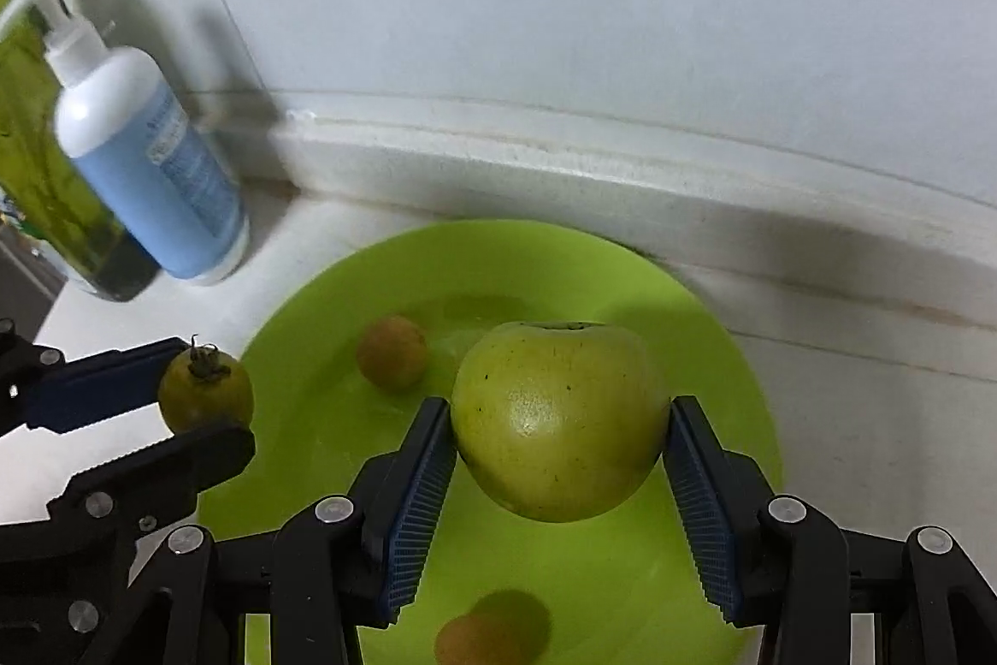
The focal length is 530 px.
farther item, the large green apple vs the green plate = The green plate
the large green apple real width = 1.8 inches
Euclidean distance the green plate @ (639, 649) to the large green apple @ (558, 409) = 4.0 inches
